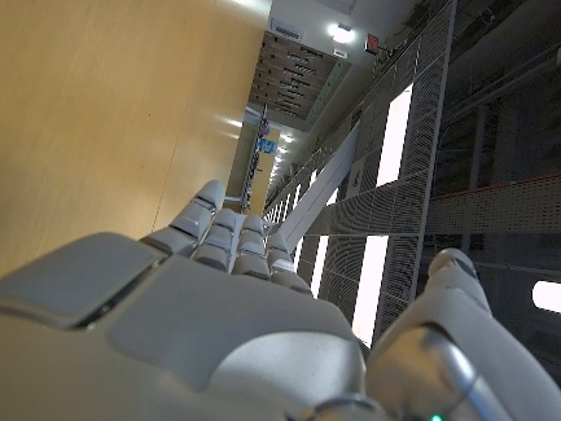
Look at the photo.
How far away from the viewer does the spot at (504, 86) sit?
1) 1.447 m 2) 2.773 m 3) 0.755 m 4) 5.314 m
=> 2) 2.773 m
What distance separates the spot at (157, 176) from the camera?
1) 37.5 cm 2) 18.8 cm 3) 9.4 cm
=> 1) 37.5 cm
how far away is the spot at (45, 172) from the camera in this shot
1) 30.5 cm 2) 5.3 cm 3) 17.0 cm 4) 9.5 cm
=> 3) 17.0 cm
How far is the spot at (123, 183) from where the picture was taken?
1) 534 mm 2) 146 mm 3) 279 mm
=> 3) 279 mm
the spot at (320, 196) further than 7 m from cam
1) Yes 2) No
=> 2) No
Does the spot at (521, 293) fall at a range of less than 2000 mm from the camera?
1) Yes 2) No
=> 2) No
